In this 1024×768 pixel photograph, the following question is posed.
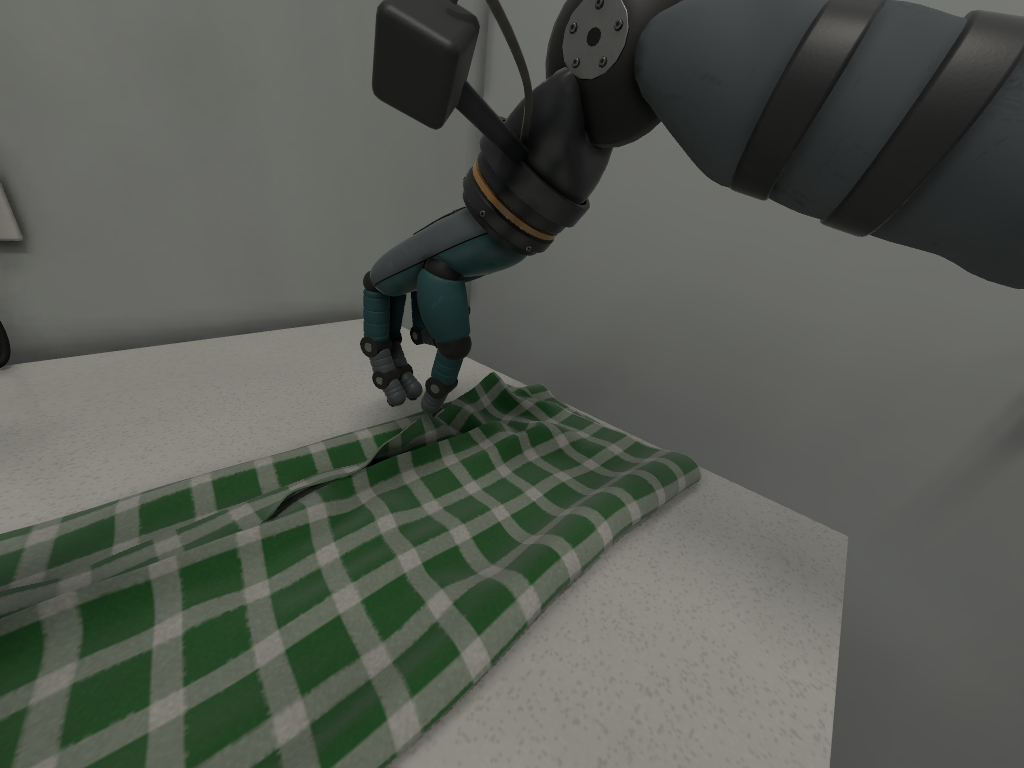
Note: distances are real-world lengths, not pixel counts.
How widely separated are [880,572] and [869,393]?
218mm

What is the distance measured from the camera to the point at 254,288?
505mm

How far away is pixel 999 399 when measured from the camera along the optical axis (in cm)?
35.4

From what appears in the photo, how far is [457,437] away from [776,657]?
0.23 m

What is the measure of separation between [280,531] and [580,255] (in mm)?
543

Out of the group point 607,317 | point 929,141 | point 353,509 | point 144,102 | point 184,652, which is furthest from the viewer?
point 607,317

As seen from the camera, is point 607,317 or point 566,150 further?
point 607,317

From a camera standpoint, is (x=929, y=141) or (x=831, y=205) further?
(x=831, y=205)

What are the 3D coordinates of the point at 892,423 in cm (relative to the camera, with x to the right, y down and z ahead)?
(40.8, 4.2, 40.7)

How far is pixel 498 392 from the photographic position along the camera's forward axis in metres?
0.38

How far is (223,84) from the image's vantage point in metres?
0.41

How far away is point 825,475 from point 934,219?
446 millimetres

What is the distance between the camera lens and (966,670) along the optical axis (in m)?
0.42

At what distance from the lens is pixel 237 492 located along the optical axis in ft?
0.79

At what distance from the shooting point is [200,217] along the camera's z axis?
1.444 feet

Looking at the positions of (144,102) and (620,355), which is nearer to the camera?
(144,102)

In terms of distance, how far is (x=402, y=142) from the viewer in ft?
1.90

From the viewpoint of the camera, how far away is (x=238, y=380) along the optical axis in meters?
0.38

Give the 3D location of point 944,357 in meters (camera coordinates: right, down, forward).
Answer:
(0.422, -0.026, 0.371)

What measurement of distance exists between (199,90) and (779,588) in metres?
0.68

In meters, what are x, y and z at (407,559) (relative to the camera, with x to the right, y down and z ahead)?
(-0.056, 0.094, 0.202)

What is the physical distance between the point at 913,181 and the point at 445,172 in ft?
2.16

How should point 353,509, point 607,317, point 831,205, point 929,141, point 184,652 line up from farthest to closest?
point 607,317, point 353,509, point 184,652, point 831,205, point 929,141
